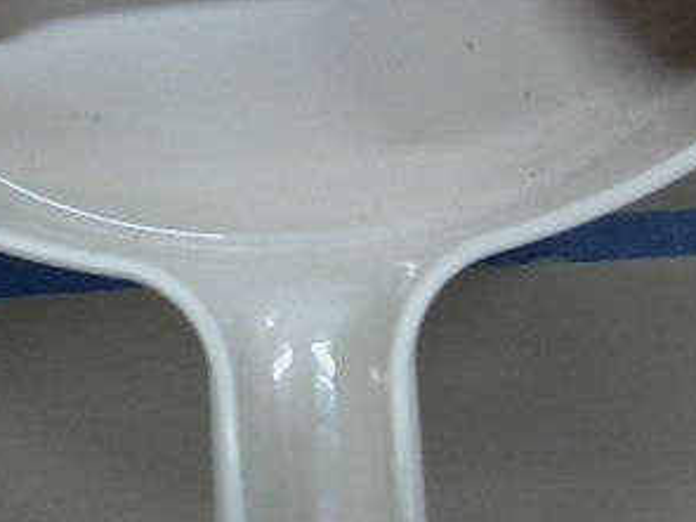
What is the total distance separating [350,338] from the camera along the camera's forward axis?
161mm

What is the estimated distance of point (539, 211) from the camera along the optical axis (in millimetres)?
184

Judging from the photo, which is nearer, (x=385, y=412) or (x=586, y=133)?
(x=385, y=412)

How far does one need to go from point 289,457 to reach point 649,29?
128 mm

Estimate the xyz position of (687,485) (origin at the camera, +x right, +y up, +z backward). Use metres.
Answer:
(0.071, -0.047, -0.239)

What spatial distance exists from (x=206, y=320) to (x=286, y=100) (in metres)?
0.081

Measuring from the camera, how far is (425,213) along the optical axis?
21.9cm

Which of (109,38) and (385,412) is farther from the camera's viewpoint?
(109,38)

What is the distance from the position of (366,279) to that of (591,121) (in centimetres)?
8.4

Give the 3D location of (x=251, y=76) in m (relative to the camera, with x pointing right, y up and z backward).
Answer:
(-0.020, 0.039, -0.229)

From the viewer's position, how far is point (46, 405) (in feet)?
0.754

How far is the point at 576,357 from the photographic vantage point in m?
0.240

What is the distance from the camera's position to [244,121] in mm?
228

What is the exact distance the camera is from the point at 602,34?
0.232 metres

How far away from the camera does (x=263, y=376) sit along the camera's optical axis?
6.22 inches

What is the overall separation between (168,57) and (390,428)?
0.355 feet

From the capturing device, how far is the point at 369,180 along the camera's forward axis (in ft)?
0.734

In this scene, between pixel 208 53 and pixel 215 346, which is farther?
pixel 208 53

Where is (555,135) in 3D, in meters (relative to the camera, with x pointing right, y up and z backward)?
(0.042, 0.025, -0.227)

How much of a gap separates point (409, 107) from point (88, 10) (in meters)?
0.071

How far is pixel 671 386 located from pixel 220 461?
12.2cm
